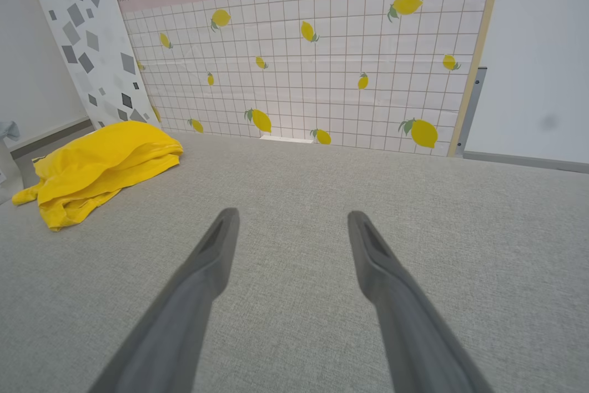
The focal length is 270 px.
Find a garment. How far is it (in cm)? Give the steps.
Position in the image: (99, 164)
Edge pixels: (37, 202), (160, 129)
Size in the image = √((160 - 37)² + (202 - 129)²) = 143 px
Physical size ≈ 19.5 cm
Distance from the camera = focal length · physical size / size in the image = 270 · 19.5 / 143 = 36.8 cm
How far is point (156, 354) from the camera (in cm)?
5.6
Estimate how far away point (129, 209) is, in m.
0.35
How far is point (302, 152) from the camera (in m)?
0.46
